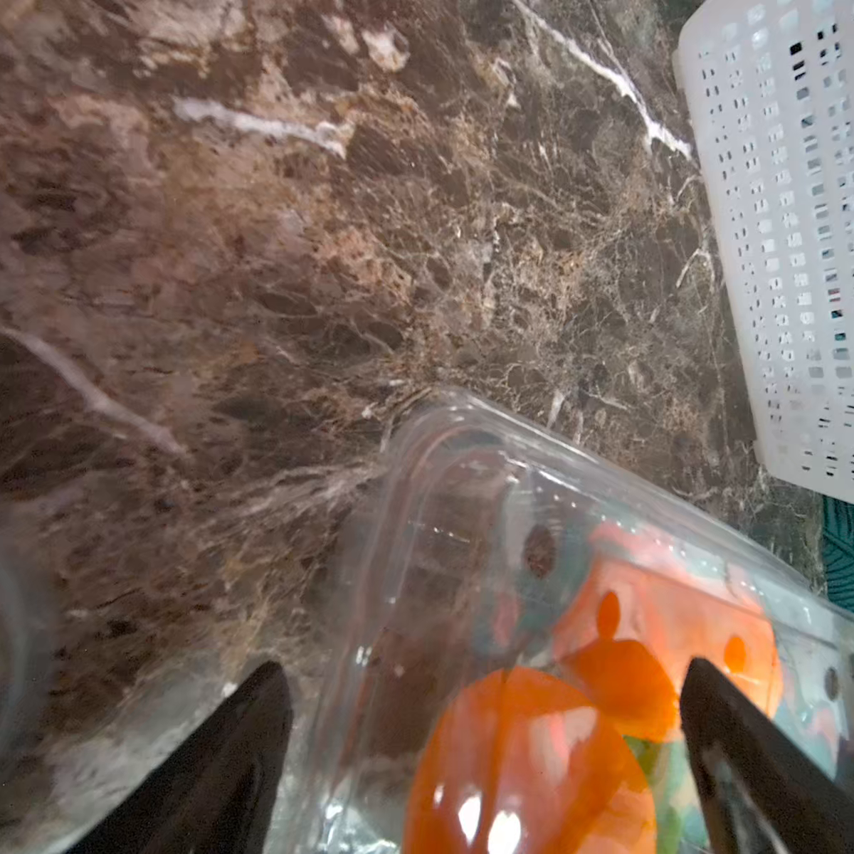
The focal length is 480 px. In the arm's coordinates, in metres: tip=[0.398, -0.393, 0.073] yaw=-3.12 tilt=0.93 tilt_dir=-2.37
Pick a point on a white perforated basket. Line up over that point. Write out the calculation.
White perforated basket: at (817, 84)
Spot straight below the gripper: (353, 627)
Offset right in the picture ~ 0.184 m
Offset up in the picture ~ 0.206 m
Picture right, in the arm's axes = (cos(yaw), sin(yaw)) = (cos(-3.12), sin(-3.12)) = (-1.000, -0.022)
Picture up, in the arm's axes = (-sin(yaw), cos(yaw)) = (0.022, -1.000)
Move = offset right * picture right + offset up * picture up = 0.184 * (-1.000, -0.022) + 0.206 * (0.022, -1.000) = (-0.179, -0.210) m
Goal = tip + move = (0.398, -0.393) + (-0.179, -0.210) = (0.219, -0.603) m
Distance to move = sqrt((-0.179)**2 + (-0.210)**2) = 0.276 m
Lined up to begin with (within 0.02 m)? 0.276 >= 0.02, so no
